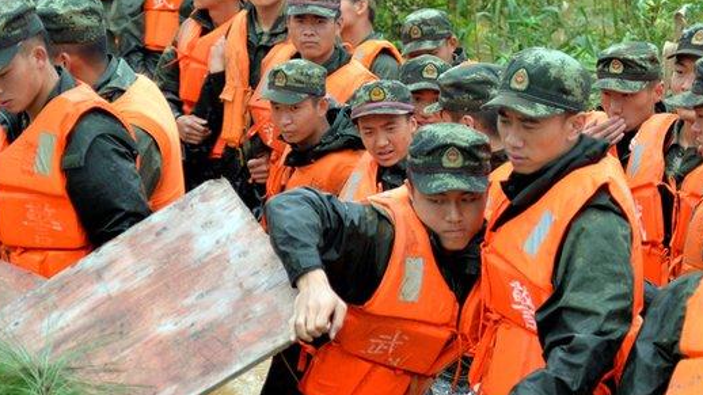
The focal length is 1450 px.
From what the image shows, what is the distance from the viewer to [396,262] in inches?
196

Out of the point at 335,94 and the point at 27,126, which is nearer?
the point at 27,126

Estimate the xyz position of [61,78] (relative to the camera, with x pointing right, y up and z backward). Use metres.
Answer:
(-1.08, 0.44, -5.42)

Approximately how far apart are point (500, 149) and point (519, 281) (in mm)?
1668

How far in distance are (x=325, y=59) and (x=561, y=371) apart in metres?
3.57

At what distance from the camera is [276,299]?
4458 mm

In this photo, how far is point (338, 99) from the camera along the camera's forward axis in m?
7.32

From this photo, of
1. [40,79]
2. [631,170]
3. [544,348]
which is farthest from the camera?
[631,170]

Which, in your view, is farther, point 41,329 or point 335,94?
point 335,94

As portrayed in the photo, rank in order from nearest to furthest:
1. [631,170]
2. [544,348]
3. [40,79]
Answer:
[544,348]
[40,79]
[631,170]

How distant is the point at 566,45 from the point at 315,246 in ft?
19.8

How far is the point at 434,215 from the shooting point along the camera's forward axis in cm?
504

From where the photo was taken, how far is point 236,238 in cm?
462

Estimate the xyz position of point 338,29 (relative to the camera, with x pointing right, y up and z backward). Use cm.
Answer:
(-7, 88, -761)

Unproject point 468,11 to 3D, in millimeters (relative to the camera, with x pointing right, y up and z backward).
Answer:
(892, 1411, -11084)

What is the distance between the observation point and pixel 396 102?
6.23m

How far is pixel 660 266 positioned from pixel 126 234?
266 cm

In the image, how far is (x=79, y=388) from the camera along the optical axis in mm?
3451

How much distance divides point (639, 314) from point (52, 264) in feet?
7.00

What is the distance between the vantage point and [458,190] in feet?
16.2

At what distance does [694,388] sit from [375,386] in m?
1.71

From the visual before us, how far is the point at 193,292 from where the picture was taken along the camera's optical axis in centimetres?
447

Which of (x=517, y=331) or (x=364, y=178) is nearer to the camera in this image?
(x=517, y=331)
